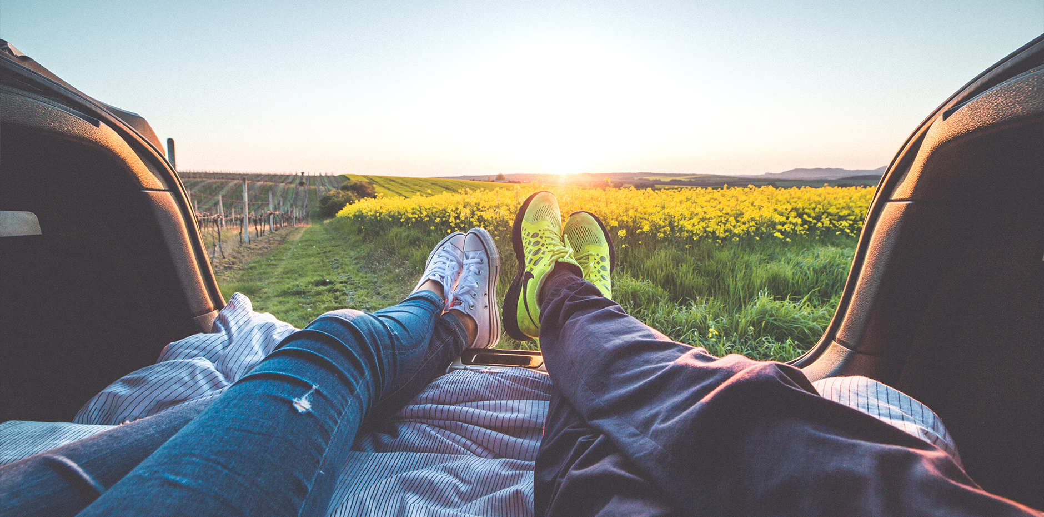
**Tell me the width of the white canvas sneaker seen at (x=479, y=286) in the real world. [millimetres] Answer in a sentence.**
To fit around the white canvas sneaker seen at (x=479, y=286), the fingers should spread 83 millimetres.

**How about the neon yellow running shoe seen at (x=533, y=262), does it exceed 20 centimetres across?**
nope

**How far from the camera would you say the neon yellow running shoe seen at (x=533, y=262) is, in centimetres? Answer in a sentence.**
Seen from the camera, the neon yellow running shoe seen at (x=533, y=262) lies at a depth of 82 centimetres.

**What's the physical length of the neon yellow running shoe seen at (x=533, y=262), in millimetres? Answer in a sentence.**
The real-world length of the neon yellow running shoe seen at (x=533, y=262) comes to approximately 292 millimetres.

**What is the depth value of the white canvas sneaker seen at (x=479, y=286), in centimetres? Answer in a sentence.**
The white canvas sneaker seen at (x=479, y=286) has a depth from the camera of 83 centimetres.

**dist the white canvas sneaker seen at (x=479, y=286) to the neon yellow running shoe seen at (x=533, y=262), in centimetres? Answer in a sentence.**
The distance from the white canvas sneaker seen at (x=479, y=286) to the neon yellow running shoe seen at (x=533, y=262) is 11 centimetres.

